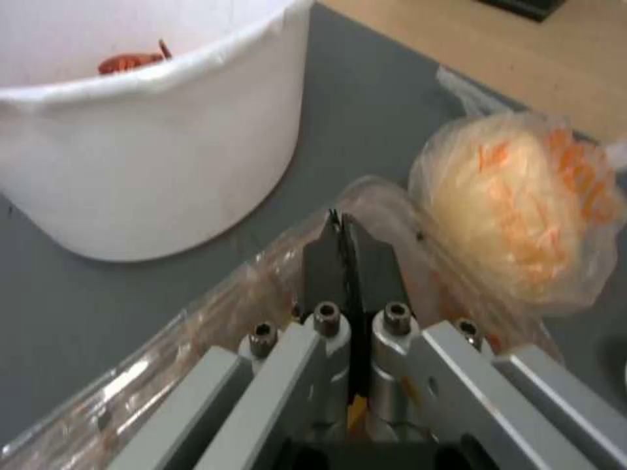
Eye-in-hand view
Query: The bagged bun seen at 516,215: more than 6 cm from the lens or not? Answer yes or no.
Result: yes
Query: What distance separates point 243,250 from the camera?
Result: approx. 19.6 cm
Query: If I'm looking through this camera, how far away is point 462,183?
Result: approx. 15.3 cm
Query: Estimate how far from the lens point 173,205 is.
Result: approx. 15.3 cm
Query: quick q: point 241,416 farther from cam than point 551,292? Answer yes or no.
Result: no
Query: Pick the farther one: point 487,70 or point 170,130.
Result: point 487,70
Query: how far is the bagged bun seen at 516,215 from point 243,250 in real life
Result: approx. 14.6 cm
